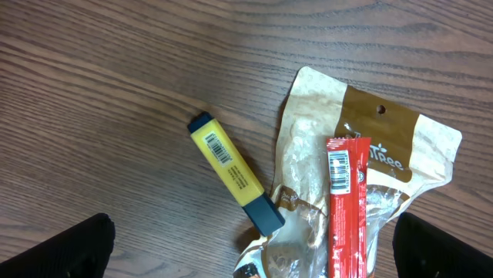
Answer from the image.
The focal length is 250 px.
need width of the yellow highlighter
~2.4 cm
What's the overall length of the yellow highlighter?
~11.6 cm
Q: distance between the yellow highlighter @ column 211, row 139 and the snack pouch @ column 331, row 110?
~10.0 cm
